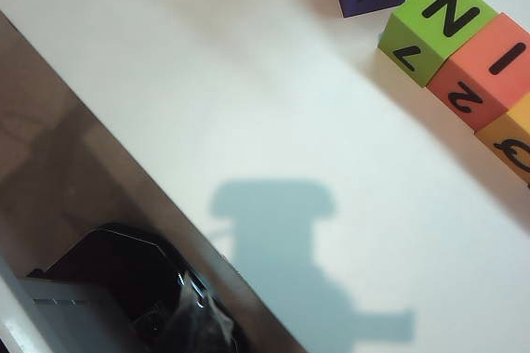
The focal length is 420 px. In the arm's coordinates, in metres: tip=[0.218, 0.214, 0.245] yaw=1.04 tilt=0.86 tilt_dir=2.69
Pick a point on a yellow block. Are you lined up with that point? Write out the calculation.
Yellow block: at (506, 135)
Where the gripper would land if it went straight down: (257, 287)
Error right in the image ~ 0.171 m
Error up in the image ~ 0.102 m
Image right, in the arm's axes = (cos(yaw), sin(yaw)) = (cos(1.04), sin(1.04)) = (0.506, 0.862)
Image up, in the arm's axes = (-sin(yaw), cos(yaw)) = (-0.862, 0.506)
Move = error right * image right + error up * image up = 0.171 * (0.506, 0.862) + 0.102 * (-0.862, 0.506) = (-0.001, 0.199) m
Target = tip + move = (0.218, 0.214) + (-0.001, 0.199) = (0.217, 0.413) m
Distance to move = sqrt((-0.001)**2 + 0.199**2) = 0.199 m
Lined up (within 0.02 m)? 0.199 >= 0.02, so no
